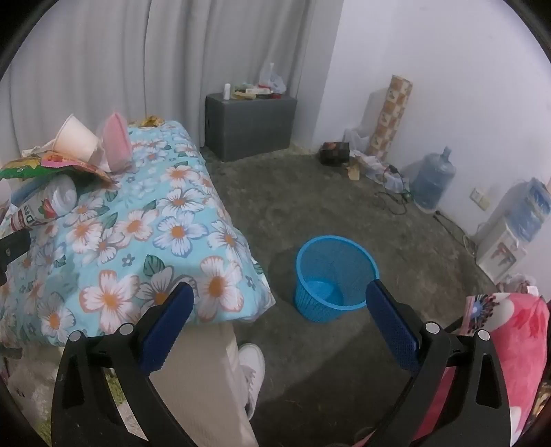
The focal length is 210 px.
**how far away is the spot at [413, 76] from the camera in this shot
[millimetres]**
997

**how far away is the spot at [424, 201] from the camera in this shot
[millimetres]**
1217

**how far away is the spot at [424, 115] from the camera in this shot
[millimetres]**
1092

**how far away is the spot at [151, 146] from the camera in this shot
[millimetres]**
339

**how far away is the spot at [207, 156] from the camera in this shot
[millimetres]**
1282

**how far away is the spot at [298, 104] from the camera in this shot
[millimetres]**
1391

